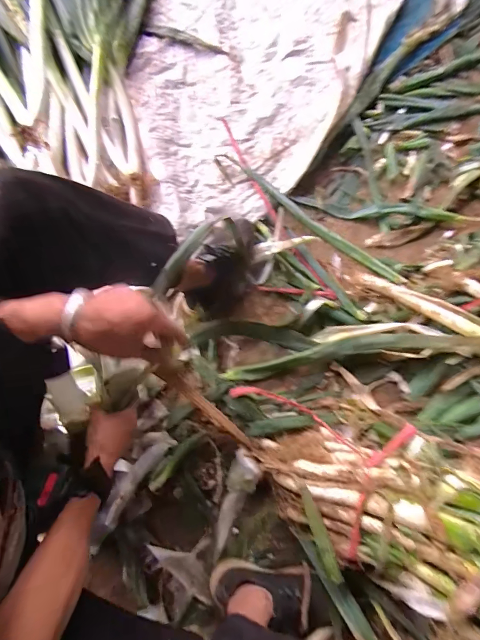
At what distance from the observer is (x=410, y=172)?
887 millimetres

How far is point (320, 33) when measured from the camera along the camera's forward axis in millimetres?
947

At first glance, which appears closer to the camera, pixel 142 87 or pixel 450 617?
pixel 450 617

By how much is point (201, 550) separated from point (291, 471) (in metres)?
0.254

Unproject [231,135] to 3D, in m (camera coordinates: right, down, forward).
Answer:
(-0.022, -0.462, 0.884)

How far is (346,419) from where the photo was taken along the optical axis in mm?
732

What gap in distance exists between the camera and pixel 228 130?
0.884 m

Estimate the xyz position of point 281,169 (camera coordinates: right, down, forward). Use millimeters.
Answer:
(104, -374, 878)

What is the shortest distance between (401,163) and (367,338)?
0.479 m

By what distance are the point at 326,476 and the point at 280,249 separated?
0.480m

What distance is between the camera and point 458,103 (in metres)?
0.929

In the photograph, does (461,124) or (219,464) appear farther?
(461,124)

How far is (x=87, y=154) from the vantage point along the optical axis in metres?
0.843

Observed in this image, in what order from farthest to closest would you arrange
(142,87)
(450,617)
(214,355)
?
(142,87), (214,355), (450,617)

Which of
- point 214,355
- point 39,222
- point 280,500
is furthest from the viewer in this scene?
point 214,355

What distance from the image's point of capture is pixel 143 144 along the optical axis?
837 millimetres

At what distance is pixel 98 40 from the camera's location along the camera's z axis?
829 mm

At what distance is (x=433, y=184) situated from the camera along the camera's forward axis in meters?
0.880

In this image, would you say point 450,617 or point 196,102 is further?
point 196,102

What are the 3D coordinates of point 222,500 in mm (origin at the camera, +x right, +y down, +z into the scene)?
(-36, 367, 718)

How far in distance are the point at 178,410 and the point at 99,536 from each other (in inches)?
10.64

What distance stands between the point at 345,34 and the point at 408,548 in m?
1.183

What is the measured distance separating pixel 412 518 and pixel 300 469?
0.633 ft
